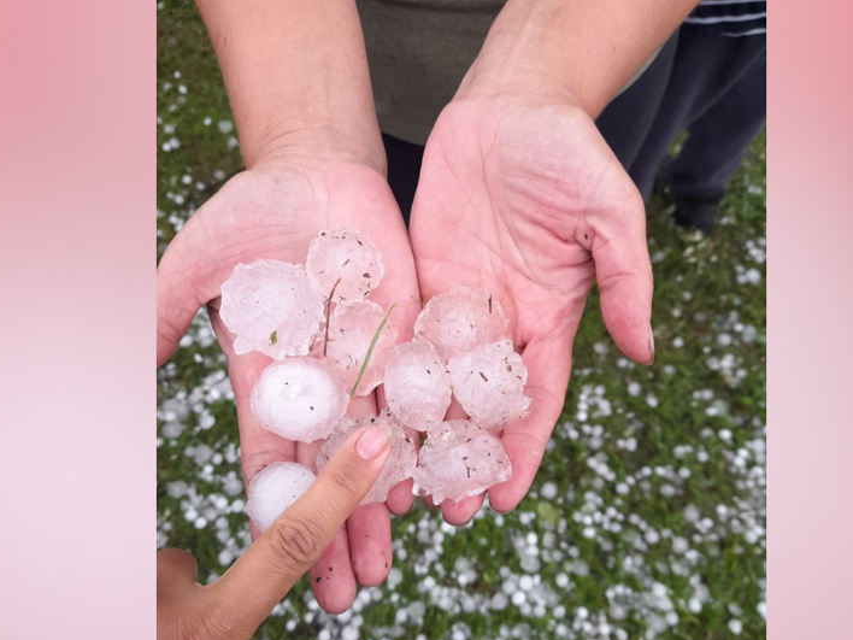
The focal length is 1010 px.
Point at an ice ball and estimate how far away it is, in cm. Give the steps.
Pixel: (271, 307)
Edge pixels: (222, 283), (318, 333)
Span in pixels = √((318 − 222)² + (333 − 283)²) = 108 px
Real span ≈ 4.0 cm
Distance = focal length × real span ÷ span in pixels = 1010 × 4.0 ÷ 108 = 37.4 cm
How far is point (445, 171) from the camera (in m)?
0.403
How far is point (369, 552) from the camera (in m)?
0.376
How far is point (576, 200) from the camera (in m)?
0.373
